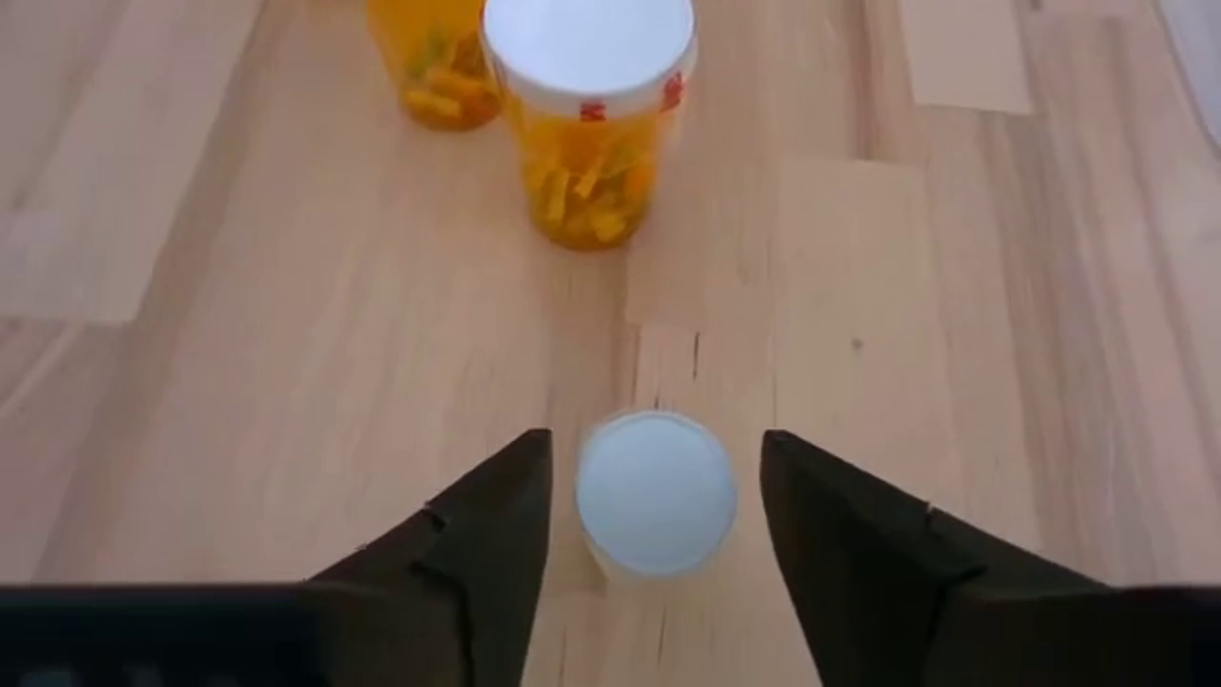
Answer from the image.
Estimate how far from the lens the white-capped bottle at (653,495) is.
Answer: roughly 0.10 m
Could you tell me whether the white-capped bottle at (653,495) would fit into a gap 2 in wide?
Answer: yes
